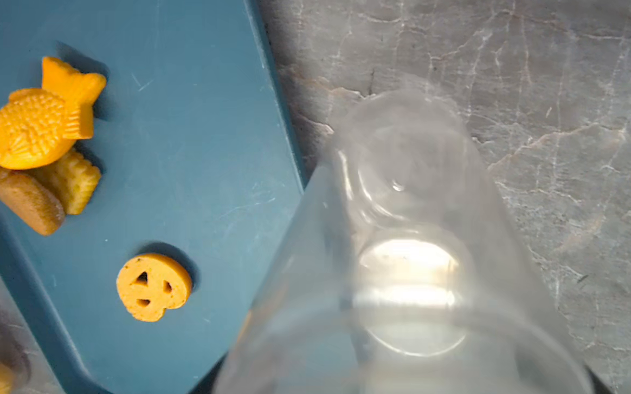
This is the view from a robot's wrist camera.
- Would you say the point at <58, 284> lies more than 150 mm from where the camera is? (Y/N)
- Y
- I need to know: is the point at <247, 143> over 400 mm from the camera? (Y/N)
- N
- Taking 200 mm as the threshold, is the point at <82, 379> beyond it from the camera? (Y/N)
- Y
